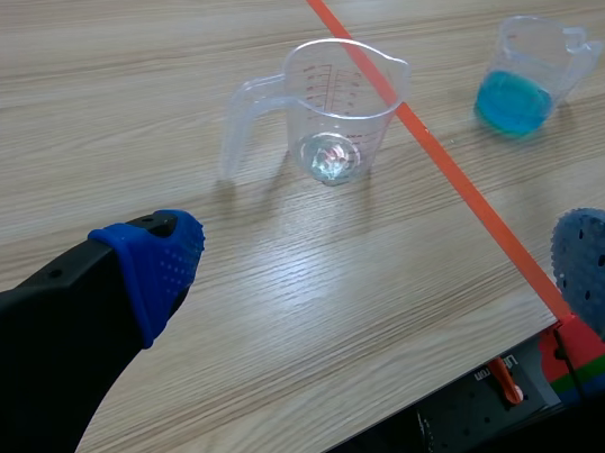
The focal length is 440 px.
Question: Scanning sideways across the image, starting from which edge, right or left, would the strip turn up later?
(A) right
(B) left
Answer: B

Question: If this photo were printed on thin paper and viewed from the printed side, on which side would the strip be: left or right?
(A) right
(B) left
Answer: A

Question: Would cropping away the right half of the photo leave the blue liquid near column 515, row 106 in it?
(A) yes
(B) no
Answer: B

